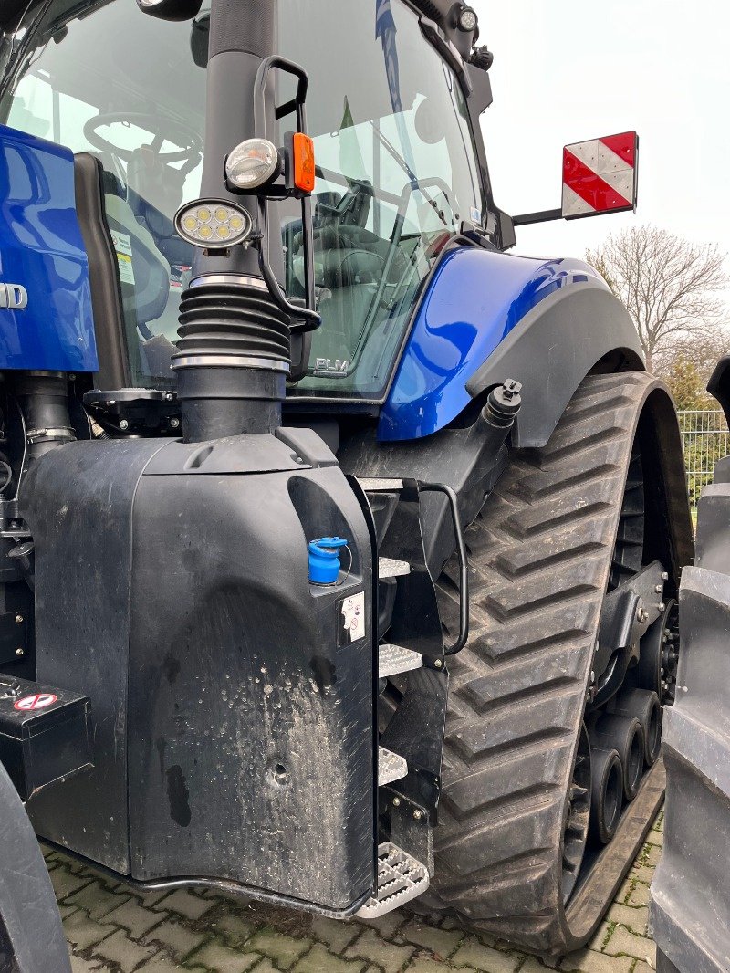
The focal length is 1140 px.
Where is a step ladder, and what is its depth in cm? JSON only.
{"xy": [395, 766], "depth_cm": 309.4}
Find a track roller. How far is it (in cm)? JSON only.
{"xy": [606, 793], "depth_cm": 399.9}
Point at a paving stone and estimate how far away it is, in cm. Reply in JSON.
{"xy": [278, 946], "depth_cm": 359.0}
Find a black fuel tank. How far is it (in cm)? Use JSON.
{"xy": [209, 663], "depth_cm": 269.2}
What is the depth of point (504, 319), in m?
3.586
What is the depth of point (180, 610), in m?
2.674
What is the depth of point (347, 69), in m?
3.595
